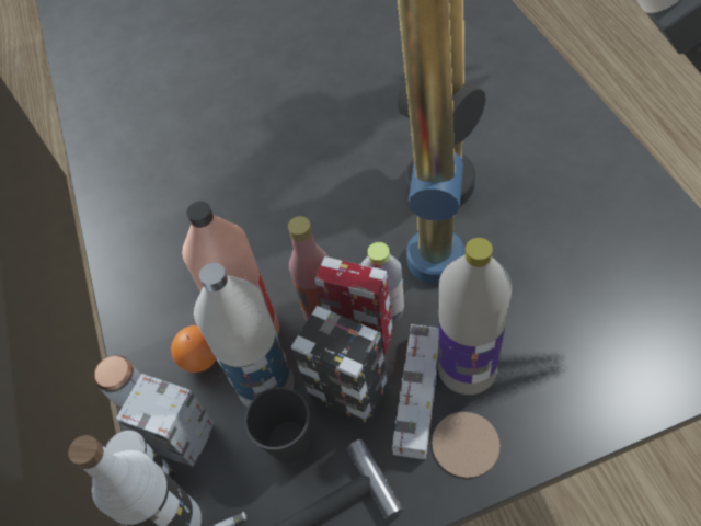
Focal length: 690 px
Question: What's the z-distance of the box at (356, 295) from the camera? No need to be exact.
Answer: 37 in.

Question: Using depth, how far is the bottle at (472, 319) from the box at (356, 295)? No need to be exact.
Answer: 7 in.

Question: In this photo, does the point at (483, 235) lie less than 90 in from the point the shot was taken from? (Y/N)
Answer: Y.

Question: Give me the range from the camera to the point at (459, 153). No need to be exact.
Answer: 45 in.

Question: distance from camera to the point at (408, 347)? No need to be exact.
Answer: 40 in.

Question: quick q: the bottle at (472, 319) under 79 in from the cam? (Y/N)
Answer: Y.

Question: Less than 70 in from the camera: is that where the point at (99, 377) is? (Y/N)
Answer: Y.

